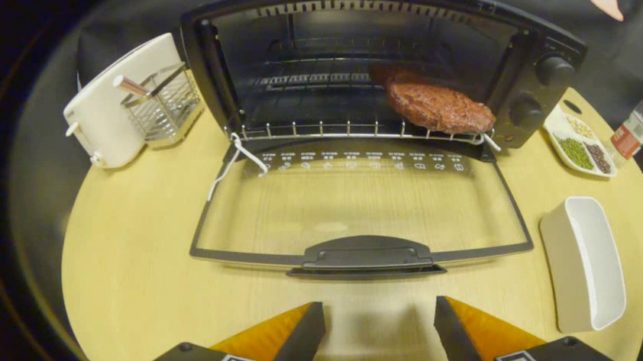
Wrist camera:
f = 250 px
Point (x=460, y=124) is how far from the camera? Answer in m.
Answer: 0.16 m.
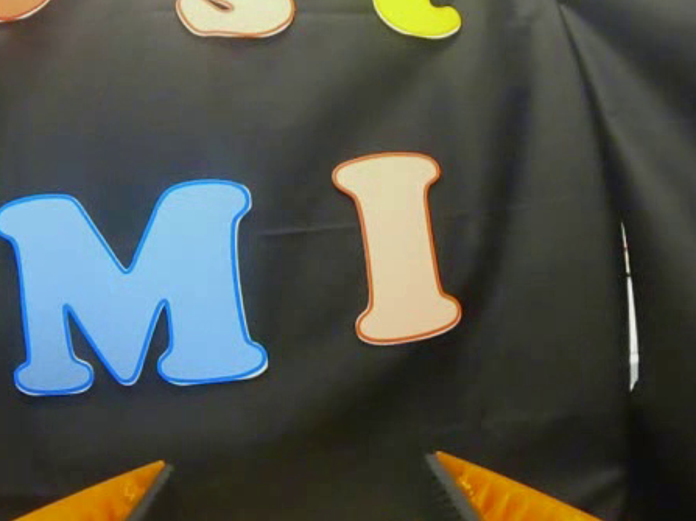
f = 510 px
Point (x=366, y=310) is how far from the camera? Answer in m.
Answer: 0.69 m.
